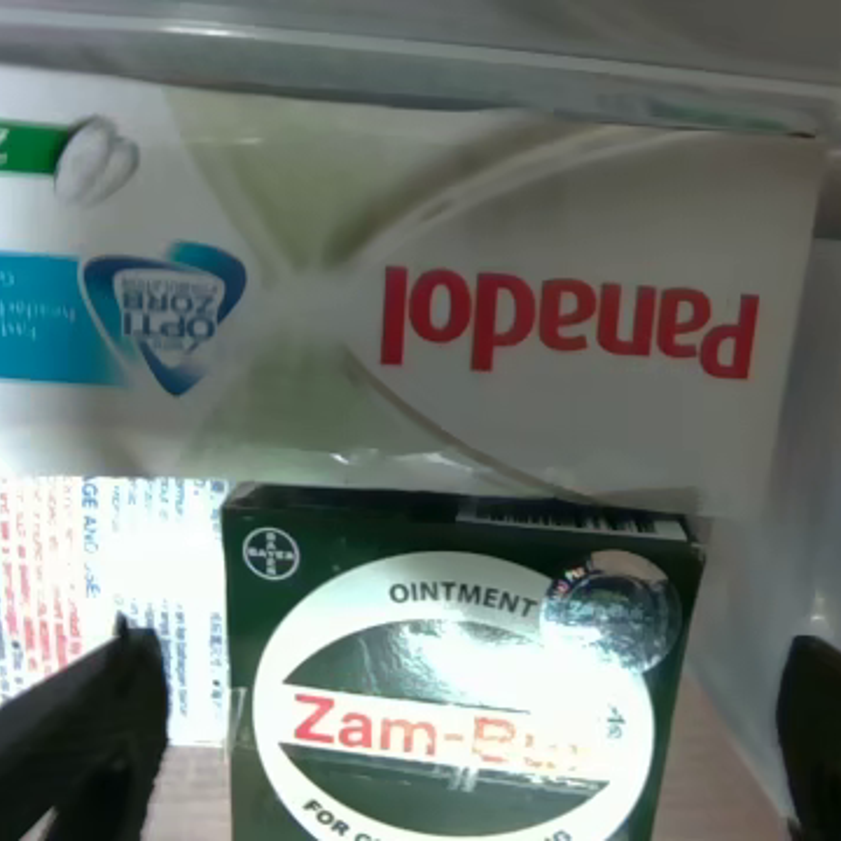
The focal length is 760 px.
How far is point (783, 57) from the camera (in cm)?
13.8
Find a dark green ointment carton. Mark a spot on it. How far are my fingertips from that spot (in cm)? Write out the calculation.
Where the fingertips would meet: at (470, 696), depth ≈ 9.5 cm
Dark green ointment carton: at (461, 627), depth ≈ 10.4 cm
Forward = object depth - fingertip depth = 10.4 - 9.5 = 0.9 cm
Right of the fingertips ≈ -0.1 cm
Down from the fingertips ≈ -0.6 cm
Straight-line distance = √(forward² + right² + down²) = √(0.9² + (-0.1)² + (-0.6)²) = 1.1 cm
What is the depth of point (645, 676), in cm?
10.8
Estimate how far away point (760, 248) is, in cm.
9.3
